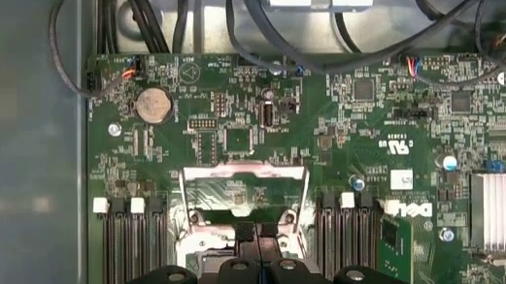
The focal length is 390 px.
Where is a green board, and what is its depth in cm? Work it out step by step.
Location: (368, 125)
Edge pixels: (87, 173), (469, 184)
Apparent span = sqrt((469 - 87)**2 + (184 - 173)**2) = 382 px
Actual span ~ 22.5 cm
Distance = focal length * actual span / apparent span = 390 * 22.5 / 382 = 23.0 cm
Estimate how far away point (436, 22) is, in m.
0.211
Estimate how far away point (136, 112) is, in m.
0.225
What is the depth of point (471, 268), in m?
0.225
